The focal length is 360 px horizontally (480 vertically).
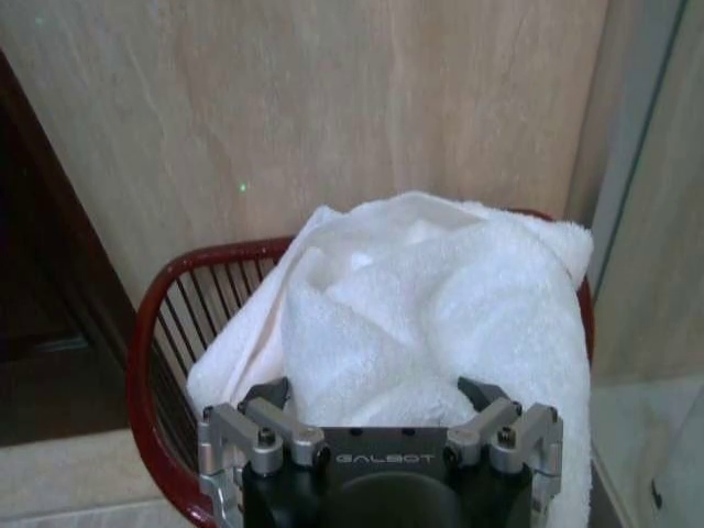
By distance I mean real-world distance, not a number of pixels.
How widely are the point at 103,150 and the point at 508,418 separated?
0.383 m

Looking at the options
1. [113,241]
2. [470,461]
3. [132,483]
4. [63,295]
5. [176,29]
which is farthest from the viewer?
[132,483]

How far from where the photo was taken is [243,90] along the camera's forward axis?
0.316m

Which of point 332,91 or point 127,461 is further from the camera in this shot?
point 127,461

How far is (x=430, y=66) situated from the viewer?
12.22 inches

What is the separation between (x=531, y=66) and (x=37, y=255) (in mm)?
668

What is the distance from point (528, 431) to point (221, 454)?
0.124 m

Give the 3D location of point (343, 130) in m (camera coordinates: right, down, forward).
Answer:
(-0.011, -0.099, 0.335)

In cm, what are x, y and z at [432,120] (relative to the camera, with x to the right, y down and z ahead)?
(7.2, -10.6, 33.3)

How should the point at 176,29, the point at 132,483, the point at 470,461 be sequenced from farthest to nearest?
1. the point at 132,483
2. the point at 176,29
3. the point at 470,461

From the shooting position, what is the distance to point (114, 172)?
35.0cm

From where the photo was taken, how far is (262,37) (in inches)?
11.69

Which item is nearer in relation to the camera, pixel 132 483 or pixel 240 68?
pixel 240 68

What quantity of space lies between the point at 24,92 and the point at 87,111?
47 millimetres

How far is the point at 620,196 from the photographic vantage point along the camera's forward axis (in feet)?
1.055

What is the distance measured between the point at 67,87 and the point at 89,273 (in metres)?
0.145

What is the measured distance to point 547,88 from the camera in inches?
12.62

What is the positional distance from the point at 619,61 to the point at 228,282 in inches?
15.73

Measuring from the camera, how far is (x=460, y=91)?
32.1 cm

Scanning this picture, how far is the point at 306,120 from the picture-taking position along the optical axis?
0.330m

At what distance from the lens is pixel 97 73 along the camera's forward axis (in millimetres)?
306

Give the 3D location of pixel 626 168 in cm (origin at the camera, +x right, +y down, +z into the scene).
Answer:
(23.7, -6.7, 30.9)

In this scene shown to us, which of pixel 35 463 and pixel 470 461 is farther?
pixel 35 463
